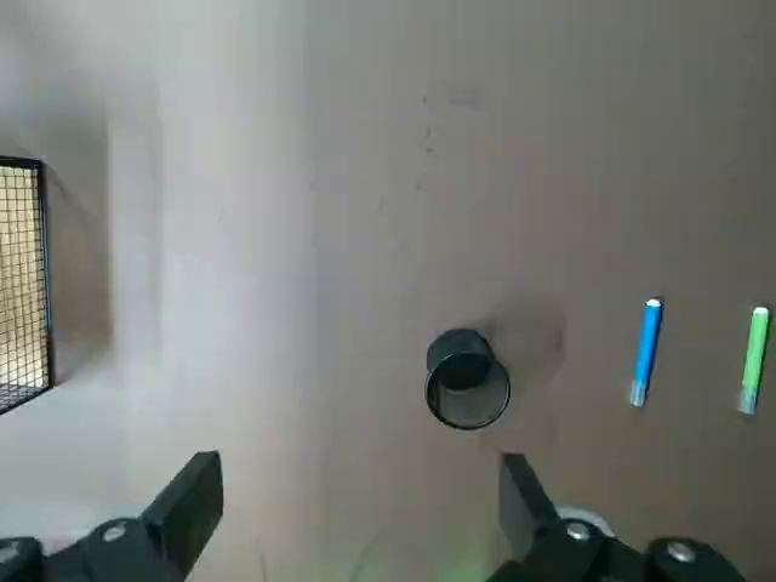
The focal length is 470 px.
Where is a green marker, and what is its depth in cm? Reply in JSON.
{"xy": [753, 360], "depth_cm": 56.0}
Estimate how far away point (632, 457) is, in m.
0.603
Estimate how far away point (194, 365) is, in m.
0.616
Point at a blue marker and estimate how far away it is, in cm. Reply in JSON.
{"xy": [652, 312], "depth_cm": 56.1}
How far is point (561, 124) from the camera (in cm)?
52.8
